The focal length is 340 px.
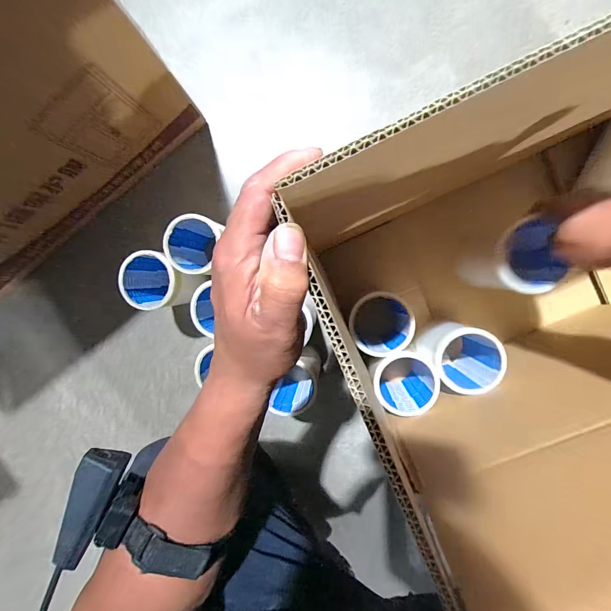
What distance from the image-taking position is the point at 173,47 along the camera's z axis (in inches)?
25.22

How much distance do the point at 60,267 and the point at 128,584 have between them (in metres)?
0.67

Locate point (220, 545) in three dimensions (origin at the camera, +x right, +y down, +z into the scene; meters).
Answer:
(-0.063, 0.180, 0.255)

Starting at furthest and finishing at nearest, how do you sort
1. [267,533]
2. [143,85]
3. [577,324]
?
[577,324] > [143,85] > [267,533]

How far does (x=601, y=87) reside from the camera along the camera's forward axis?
1.654 ft

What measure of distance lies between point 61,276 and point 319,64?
2.194 ft

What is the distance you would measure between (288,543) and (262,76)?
73.9 centimetres

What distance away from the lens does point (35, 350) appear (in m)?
0.71

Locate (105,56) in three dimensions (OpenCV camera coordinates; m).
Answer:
(-0.265, -0.330, 0.452)

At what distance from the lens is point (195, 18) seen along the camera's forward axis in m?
0.65

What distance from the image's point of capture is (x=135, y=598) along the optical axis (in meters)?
0.23

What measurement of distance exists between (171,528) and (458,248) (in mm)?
577

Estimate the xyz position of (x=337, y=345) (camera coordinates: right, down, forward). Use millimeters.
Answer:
(17, 21, 177)

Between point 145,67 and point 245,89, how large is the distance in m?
0.18

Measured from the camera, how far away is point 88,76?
443 millimetres

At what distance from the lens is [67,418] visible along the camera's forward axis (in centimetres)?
70.5

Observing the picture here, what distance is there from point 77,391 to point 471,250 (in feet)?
2.63

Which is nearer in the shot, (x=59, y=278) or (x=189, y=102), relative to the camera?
(x=189, y=102)

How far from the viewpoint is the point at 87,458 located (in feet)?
0.79

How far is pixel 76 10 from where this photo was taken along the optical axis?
41.1 cm

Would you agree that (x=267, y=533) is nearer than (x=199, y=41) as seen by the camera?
Yes

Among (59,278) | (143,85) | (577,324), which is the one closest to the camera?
(143,85)

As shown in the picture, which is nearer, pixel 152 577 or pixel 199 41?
pixel 152 577
